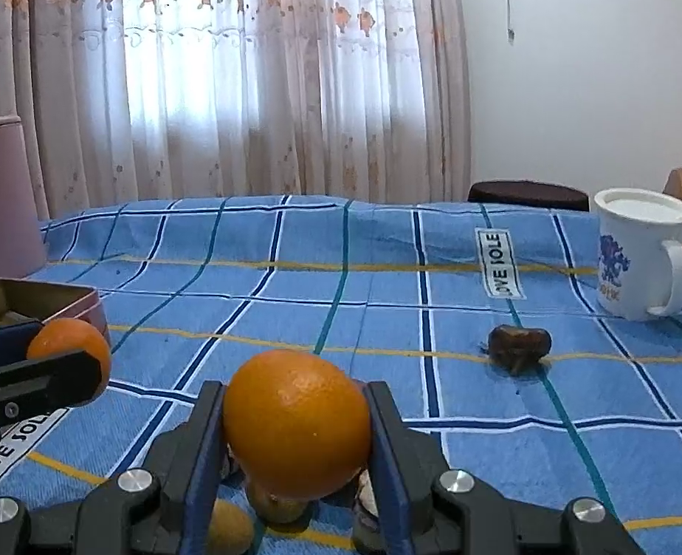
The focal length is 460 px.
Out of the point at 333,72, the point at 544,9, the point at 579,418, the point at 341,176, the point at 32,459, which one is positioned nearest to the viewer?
the point at 32,459

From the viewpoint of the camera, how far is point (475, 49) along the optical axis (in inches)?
91.97

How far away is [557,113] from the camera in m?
2.169

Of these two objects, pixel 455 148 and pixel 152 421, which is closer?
pixel 152 421

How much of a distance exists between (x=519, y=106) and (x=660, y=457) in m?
2.512

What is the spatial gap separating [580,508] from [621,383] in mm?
228

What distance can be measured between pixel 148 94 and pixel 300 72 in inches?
22.94

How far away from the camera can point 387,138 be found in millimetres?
2055

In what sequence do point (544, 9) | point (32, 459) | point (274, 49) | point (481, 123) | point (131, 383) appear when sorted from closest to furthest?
point (32, 459) < point (131, 383) < point (274, 49) < point (544, 9) < point (481, 123)

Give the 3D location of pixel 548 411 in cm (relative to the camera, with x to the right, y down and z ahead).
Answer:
(11.9, 7.5, 23.1)

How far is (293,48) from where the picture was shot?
1.459 meters

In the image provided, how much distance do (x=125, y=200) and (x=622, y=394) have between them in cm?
123.7

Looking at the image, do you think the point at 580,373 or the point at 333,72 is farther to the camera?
the point at 333,72

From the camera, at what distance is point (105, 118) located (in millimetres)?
1074

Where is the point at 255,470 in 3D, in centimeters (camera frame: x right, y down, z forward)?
(-1.9, 4.5, 9.8)

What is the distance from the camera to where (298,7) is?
144.2 cm

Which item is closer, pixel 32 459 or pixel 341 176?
pixel 32 459

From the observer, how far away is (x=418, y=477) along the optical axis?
0.081m

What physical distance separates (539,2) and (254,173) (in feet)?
6.227

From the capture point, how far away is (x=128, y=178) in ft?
3.763

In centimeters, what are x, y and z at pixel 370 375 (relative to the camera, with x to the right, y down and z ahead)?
(1.9, 6.1, 27.9)

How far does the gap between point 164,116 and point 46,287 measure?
1083 mm

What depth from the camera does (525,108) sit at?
227.8 centimetres
